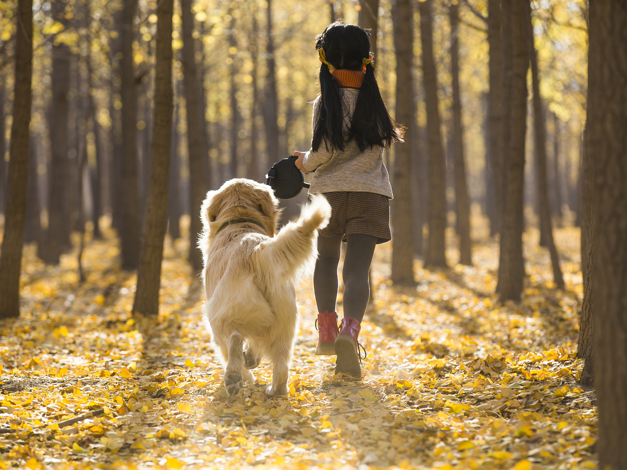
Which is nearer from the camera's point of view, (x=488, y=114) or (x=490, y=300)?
(x=490, y=300)

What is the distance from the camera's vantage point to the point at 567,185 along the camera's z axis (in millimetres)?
69725

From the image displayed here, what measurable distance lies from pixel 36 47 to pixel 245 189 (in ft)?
44.1

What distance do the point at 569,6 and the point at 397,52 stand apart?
29.6 feet

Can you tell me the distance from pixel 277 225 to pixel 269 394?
1776 millimetres

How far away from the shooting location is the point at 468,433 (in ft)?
18.2

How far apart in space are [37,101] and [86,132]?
20540mm

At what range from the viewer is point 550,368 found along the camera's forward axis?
7.53 m

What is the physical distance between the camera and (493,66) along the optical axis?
1974 cm

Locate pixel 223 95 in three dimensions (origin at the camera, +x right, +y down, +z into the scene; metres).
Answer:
(-4.23, -6.54, 48.21)

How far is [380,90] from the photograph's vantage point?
8.29 m

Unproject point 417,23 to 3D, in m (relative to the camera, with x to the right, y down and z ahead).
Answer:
(2.80, -5.69, 27.87)

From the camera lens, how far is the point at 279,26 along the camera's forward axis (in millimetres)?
39896

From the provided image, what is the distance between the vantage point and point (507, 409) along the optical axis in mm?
6109

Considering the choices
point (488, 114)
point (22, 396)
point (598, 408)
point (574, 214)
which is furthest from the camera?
point (574, 214)

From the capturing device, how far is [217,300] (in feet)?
22.6

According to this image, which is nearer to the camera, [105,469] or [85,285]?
[105,469]

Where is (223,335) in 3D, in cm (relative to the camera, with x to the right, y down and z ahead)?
(-60, 67, 686)

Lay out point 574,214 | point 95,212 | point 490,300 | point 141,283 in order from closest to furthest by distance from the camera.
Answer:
point 141,283 → point 490,300 → point 95,212 → point 574,214

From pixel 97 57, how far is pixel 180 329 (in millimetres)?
20508

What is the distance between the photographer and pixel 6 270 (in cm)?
1314

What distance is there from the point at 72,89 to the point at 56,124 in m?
9.66
